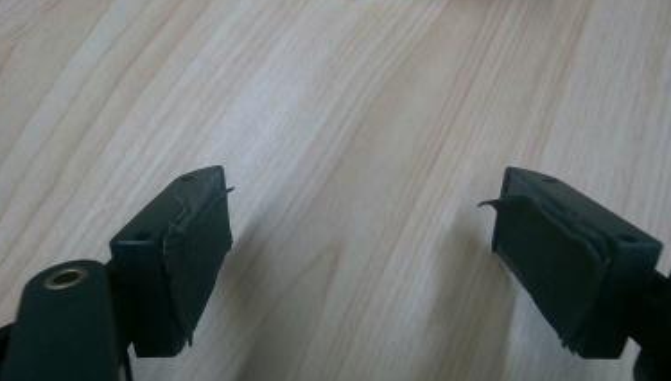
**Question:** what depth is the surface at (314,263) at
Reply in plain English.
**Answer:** In camera coordinates, the surface at (314,263) has a depth of 0.104 meters.

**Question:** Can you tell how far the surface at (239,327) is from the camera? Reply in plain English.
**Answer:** From the viewpoint of this photo, the surface at (239,327) is 0.098 meters away.

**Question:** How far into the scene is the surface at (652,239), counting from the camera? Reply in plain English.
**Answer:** The estimated depth of the surface at (652,239) from the camera is 0.063 meters.

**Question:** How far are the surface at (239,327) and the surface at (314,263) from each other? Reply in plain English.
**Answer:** The distance separating the surface at (239,327) and the surface at (314,263) is roughly 0.025 meters.

